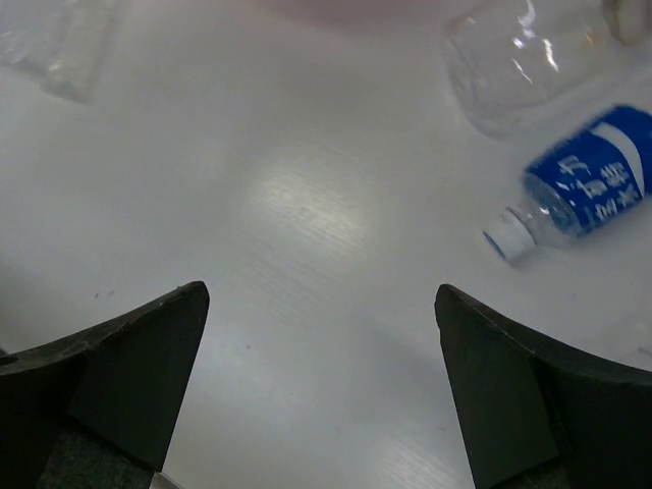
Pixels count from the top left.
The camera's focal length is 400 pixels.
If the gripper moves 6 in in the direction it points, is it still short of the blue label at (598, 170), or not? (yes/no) No.
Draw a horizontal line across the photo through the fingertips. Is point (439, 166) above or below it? Above.
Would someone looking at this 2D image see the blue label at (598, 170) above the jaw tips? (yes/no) Yes.
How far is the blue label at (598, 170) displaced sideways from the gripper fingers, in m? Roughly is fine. 0.16 m right.
